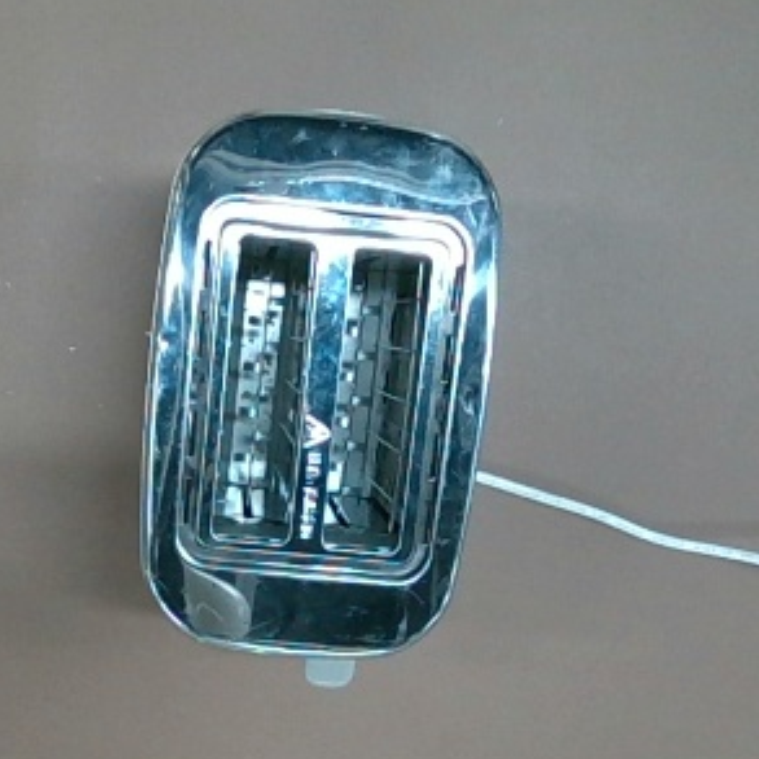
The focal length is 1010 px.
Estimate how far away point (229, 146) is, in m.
0.44
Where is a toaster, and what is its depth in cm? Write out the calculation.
Position in the image: (325, 299)
Edge pixels: (286, 651), (346, 115)
Size in pixels = sqrt((346 - 286)**2 + (651 - 115)**2) = 539 px
Actual size ~ 24.6 cm
Distance from the camera = focal length * actual size / size in pixels = 1010 * 24.6 / 539 = 46.1 cm
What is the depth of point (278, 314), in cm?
49.9
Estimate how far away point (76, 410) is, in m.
0.63
